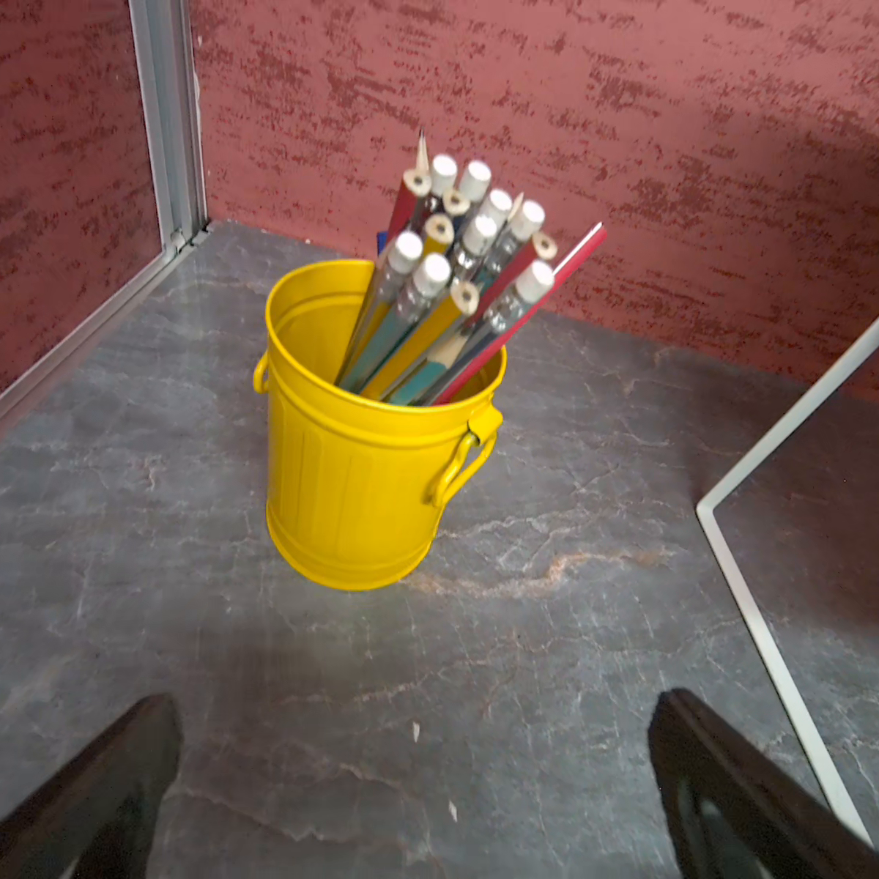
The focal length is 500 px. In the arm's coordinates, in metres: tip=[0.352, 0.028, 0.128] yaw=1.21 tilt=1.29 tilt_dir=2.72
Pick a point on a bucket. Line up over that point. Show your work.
Bucket: pixel (354, 487)
Going straight down, the gripper lands at: (343, 846)
Gap right in the picture ≈ -0.013 m, after correcting for the viewing angle (in raw pixels, the point is right of the landing spot)
Gap up in the picture ≈ 0.092 m
Picture right, in the arm's axes = (cos(yaw), sin(yaw)) = (cos(1.21), sin(1.21)) = (0.353, 0.936)
Picture up, in the arm's axes = (-sin(yaw), cos(yaw)) = (-0.936, 0.353)
Move = gap right × picture right + gap up × picture up = -0.013 × (0.353, 0.936) + 0.092 × (-0.936, 0.353) = (-0.091, 0.020) m
Target = tip + move = (0.352, 0.028) + (-0.091, 0.020) = (0.261, 0.048) m
Distance to move = √((-0.091)² + 0.020²) = 0.093 m
Lined up already (within 0.02 m)? 0.093 ≥ 0.02, so no
